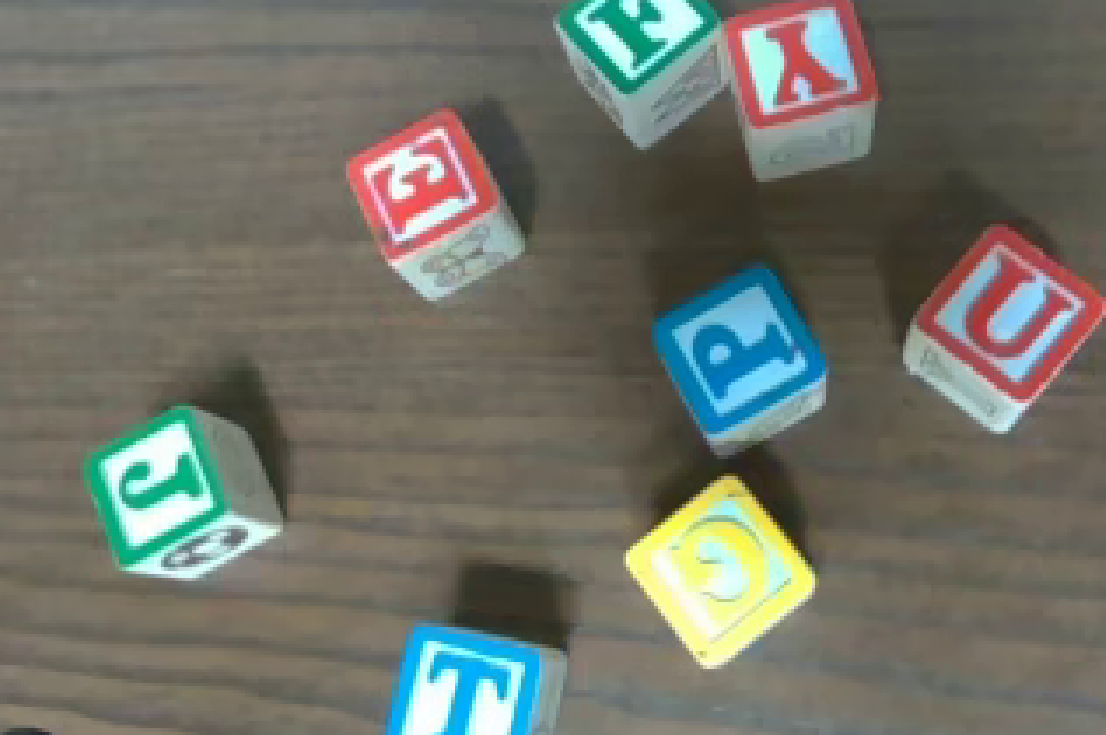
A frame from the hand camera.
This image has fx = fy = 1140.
**Can you measure the green-edged block at (x=180, y=481) to the yellow lettered cube at (x=722, y=572) in cm? No need to be exact.**
13

**Find the true width of the yellow lettered cube at (x=722, y=572). In cm, please. No need to be exact.**
3

**Looking at the picture, what's the actual width of the green-edged block at (x=180, y=481) in cm? No need to be exact.**
4

